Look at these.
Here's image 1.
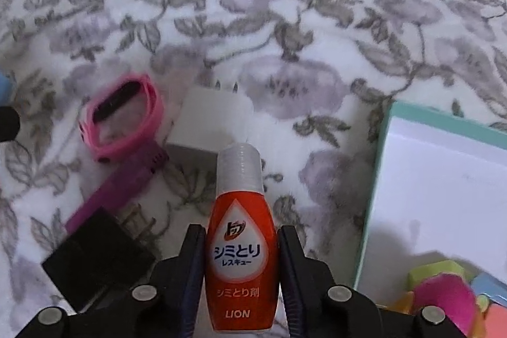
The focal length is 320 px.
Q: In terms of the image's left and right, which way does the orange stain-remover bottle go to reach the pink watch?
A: Left
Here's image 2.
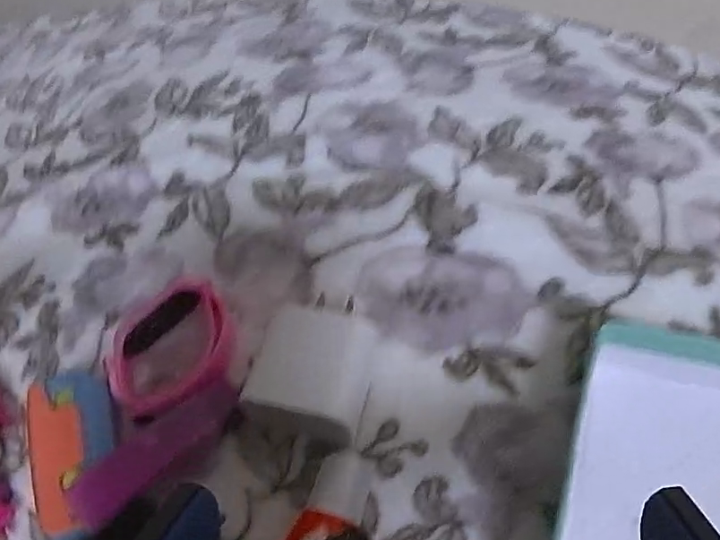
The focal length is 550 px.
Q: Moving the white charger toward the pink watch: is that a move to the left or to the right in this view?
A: Left
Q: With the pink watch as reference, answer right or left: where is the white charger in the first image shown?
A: Right
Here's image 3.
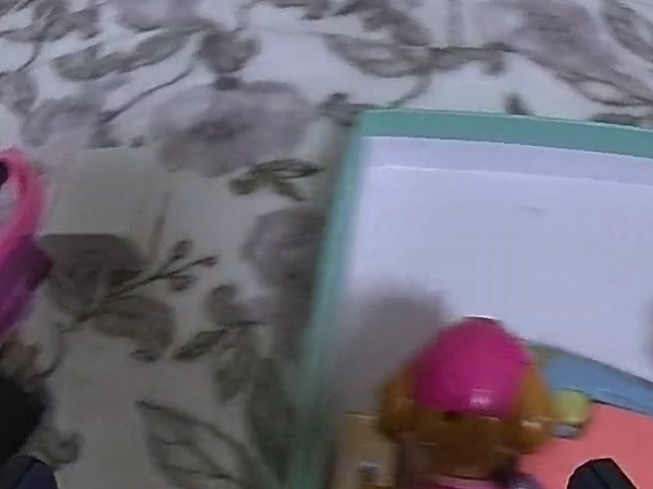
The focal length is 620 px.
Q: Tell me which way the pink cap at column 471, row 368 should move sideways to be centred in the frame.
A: Left
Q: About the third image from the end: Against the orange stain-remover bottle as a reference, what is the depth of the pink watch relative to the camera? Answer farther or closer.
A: Farther
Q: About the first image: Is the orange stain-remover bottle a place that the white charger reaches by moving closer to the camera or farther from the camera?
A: Closer
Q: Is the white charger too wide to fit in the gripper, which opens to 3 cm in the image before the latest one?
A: Yes
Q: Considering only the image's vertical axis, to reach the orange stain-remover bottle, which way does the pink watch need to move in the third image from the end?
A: Down
